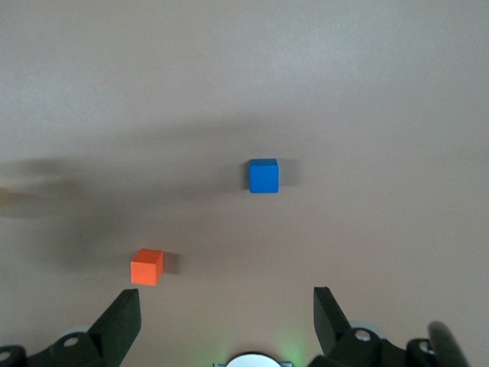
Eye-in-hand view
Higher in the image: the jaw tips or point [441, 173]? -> In the image, point [441, 173] appears higher than the jaw tips.
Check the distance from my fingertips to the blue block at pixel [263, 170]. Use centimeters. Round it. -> My estimate: 35 cm.
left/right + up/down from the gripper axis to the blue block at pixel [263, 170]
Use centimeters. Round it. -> Go 4 cm to the right and 4 cm up.
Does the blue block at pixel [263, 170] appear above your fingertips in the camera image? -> Yes.
